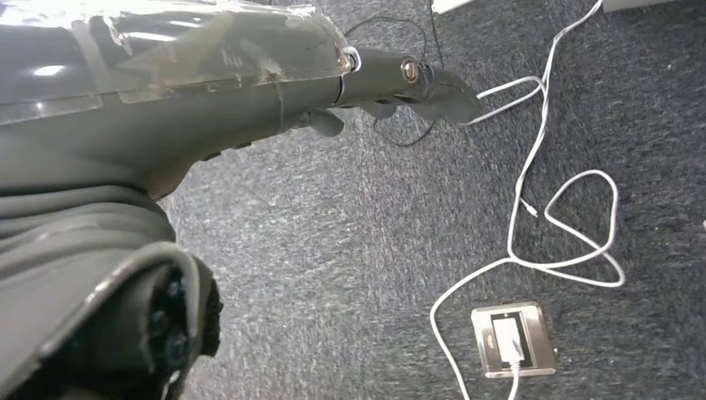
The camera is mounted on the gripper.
Find the depth of the socket plate at (x=542, y=341). Measure in inches.

Close to 26.1 in.

Could you estimate how far the surface at (x=596, y=313) is from the camera? Measure in inches.

25.6 in or so.

For this image, determine the depth of the surface at (x=338, y=196). Measure in inches.

I'd say 32.6 in.

From where this photo was taken, how far away is the surface at (x=376, y=20)? Measure in inches.

Somewhere near 35.5 in.

What is the distance between the socket plate at (x=542, y=341) and the surface at (x=360, y=277), measured point to point? Measure in inches.

Roughly 14.5 in in a straight line.

Between the surface at (x=338, y=196) and the surface at (x=596, y=313), what's the distance? Measure in inches.

About 21.8 in apart.

